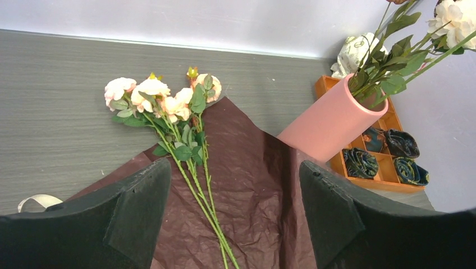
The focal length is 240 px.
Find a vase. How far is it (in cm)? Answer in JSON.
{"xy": [336, 120], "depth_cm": 41.4}
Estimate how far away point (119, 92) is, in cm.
48.7
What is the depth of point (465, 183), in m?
0.652
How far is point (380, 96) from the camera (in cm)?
37.7
